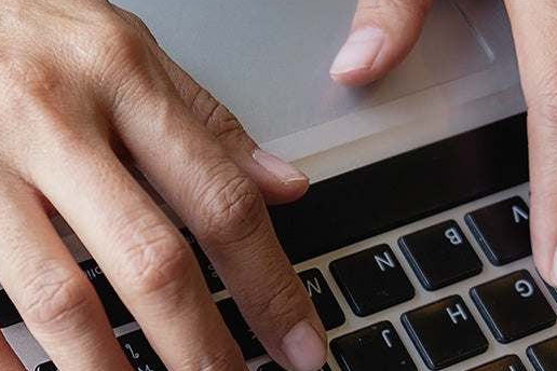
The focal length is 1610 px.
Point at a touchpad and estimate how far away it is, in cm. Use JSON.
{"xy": [273, 0], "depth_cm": 43.4}
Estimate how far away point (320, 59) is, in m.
0.428
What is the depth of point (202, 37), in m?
0.427
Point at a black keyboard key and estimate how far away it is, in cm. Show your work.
Pixel: (412, 203)
Edges: (277, 233), (526, 142)
Size in pixels = sqrt((526 - 277)^2 + (233 - 142)^2) = 265 px
True size: about 6.8 cm
Distance = focal length * true size / size in pixels = 1610 * 6.8 / 265 = 41.3 cm
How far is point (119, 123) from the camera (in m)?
0.394
